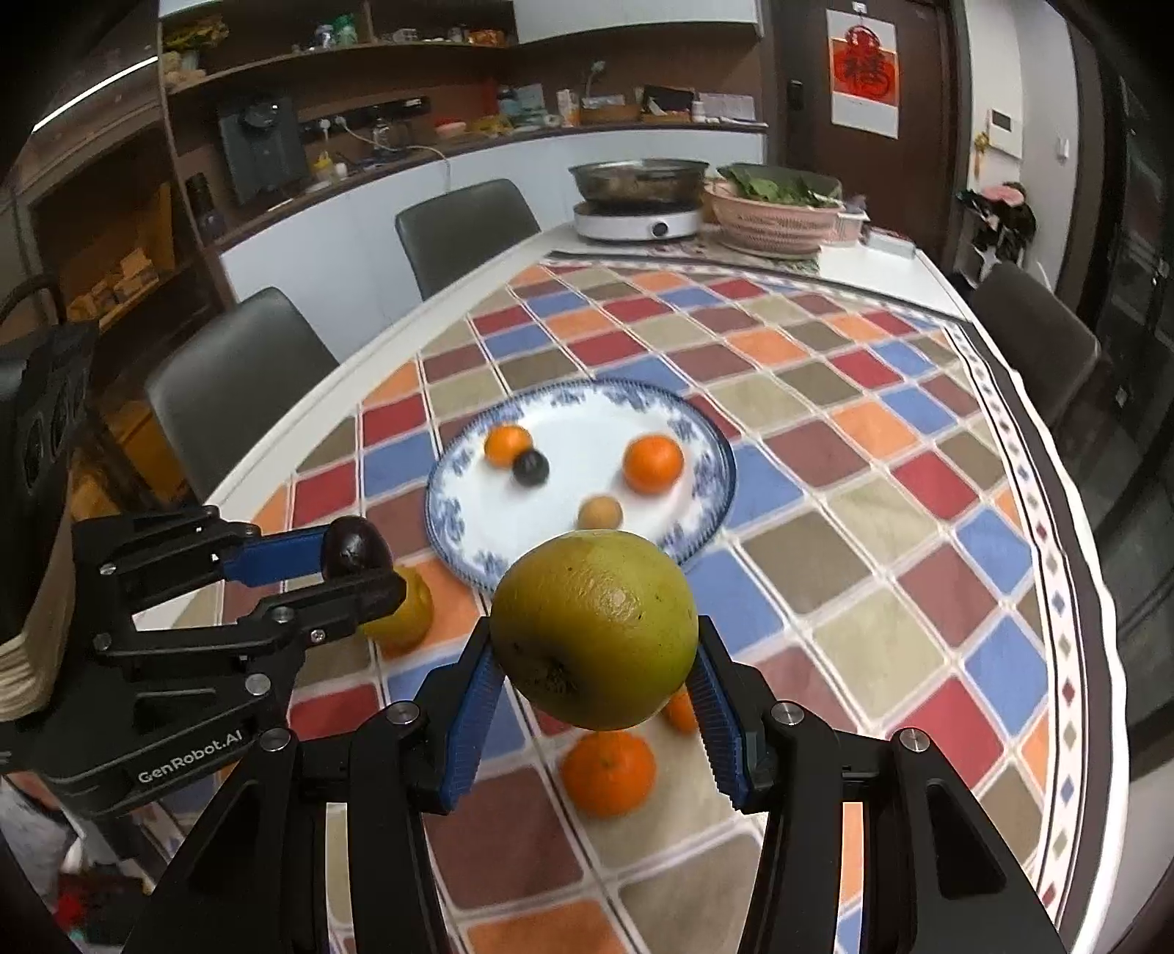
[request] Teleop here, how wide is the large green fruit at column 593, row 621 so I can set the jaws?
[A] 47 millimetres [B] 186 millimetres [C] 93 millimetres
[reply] A
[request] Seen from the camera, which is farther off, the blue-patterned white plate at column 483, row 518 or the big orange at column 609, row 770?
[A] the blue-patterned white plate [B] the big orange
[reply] A
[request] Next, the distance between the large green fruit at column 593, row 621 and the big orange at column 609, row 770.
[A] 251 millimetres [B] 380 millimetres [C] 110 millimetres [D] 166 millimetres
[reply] C
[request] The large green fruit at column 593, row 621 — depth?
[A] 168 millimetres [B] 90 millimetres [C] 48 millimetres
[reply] B
